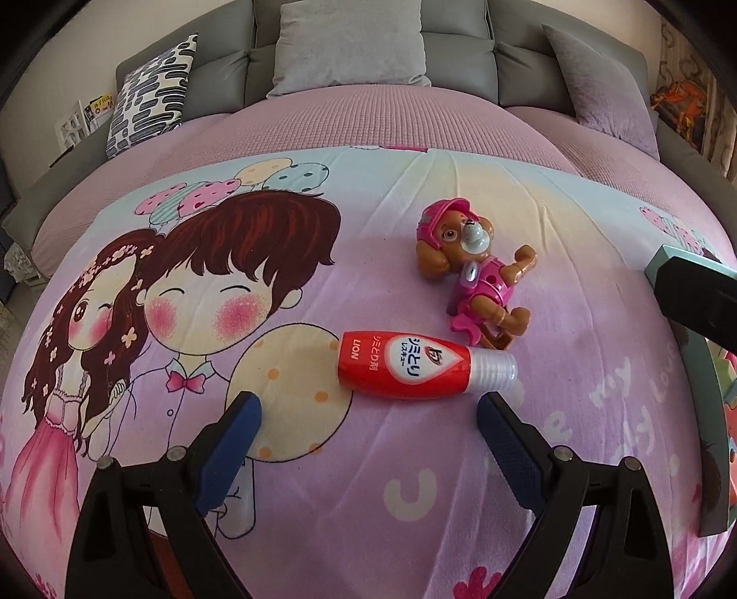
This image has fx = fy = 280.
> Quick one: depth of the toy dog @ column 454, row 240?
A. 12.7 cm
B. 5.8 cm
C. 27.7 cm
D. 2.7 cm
A
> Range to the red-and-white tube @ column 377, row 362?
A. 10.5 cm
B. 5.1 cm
A
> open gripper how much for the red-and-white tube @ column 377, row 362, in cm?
2.4 cm
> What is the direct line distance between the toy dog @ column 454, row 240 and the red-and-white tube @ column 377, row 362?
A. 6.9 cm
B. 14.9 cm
A
